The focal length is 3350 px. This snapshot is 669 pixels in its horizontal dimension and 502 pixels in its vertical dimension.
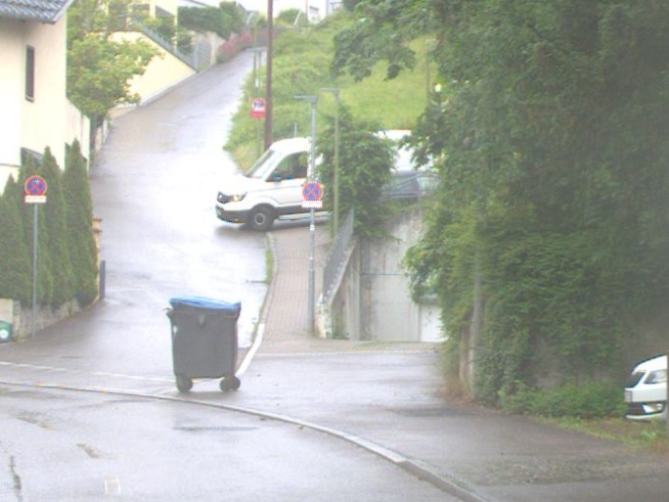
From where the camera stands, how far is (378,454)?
34.6 m

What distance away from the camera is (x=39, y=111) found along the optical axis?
72034mm

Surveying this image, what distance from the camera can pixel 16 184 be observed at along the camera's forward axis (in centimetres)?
7146

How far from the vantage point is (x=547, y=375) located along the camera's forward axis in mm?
42579

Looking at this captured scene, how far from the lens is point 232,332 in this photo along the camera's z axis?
49279mm

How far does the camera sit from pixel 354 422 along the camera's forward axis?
39.9 m

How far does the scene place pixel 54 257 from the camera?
65.6m

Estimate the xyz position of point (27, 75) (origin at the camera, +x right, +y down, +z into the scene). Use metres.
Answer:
(-6.51, -3.69, 71.72)

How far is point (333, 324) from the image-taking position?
6743cm

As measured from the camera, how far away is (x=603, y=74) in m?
25.0

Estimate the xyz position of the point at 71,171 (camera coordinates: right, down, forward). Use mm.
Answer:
(-5127, -1532, 65791)
